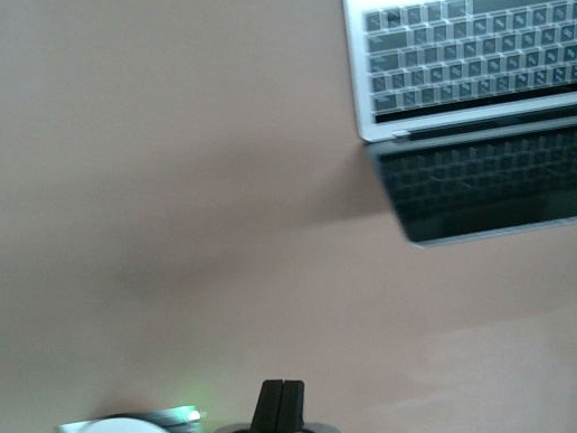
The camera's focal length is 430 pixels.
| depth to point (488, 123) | 44 centimetres |
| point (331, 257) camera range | 51 centimetres |
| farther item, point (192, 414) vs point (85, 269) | point (192, 414) |
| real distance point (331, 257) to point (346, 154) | 12 centimetres |
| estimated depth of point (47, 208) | 49 centimetres |
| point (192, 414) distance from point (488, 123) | 53 centimetres |
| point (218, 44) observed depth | 42 centimetres |
